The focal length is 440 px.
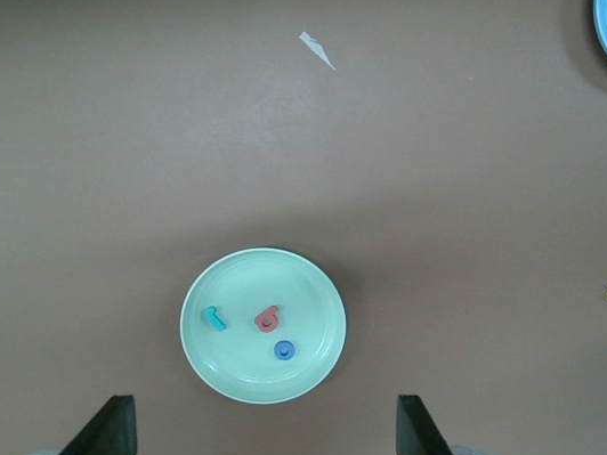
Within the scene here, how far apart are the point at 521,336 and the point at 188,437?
1.495 ft

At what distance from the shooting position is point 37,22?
47.9cm

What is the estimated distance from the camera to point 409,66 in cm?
51.5

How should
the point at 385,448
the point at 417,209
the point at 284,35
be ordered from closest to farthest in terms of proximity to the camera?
1. the point at 284,35
2. the point at 417,209
3. the point at 385,448

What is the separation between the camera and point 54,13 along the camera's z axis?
47.9cm

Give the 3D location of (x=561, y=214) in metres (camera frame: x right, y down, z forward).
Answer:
(0.323, -0.016, 0.555)

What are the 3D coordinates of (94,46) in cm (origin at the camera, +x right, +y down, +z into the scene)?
(-23.2, -20.1, 48.7)

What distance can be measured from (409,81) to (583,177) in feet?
0.82

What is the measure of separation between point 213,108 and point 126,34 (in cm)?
12.4

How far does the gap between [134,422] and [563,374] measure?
2.013 feet

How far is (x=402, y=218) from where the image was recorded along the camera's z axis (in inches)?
21.34

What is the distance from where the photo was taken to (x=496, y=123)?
532 mm

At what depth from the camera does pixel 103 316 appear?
1.755ft

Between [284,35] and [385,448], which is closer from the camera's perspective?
[284,35]

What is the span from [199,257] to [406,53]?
0.34m

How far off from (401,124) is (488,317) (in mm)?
272

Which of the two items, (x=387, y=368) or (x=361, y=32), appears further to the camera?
(x=387, y=368)

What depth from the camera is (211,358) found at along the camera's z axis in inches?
21.39

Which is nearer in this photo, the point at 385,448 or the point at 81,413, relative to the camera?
the point at 81,413

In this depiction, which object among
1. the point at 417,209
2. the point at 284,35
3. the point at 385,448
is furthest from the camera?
the point at 385,448

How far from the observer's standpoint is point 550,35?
20.50 inches

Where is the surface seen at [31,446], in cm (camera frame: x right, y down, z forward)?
(-35.3, 28.4, 55.5)

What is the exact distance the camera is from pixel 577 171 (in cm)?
54.8
